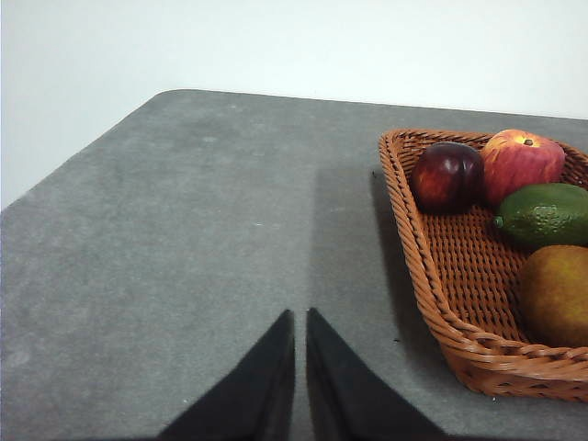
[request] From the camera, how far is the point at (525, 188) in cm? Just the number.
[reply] 33.8
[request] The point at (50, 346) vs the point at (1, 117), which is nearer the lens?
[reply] point at (50, 346)
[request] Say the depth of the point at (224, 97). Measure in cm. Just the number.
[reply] 70.3
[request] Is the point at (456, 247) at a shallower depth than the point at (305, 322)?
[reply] no
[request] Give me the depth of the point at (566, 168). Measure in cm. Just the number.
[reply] 39.7
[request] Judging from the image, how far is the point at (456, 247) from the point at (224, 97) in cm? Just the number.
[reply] 49.6
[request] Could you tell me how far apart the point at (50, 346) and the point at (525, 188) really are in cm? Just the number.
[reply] 35.7
